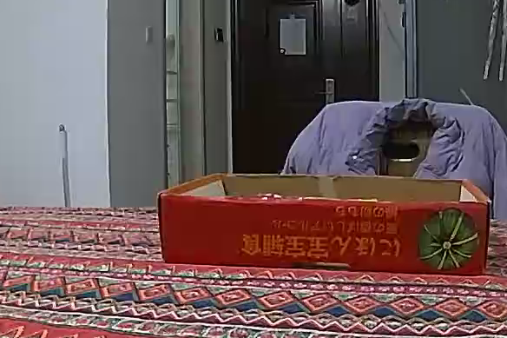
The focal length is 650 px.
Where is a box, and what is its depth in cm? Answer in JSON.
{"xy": [363, 222], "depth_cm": 60.3}
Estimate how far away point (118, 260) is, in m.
0.672
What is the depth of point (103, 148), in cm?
312.3
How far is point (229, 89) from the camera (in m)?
5.113
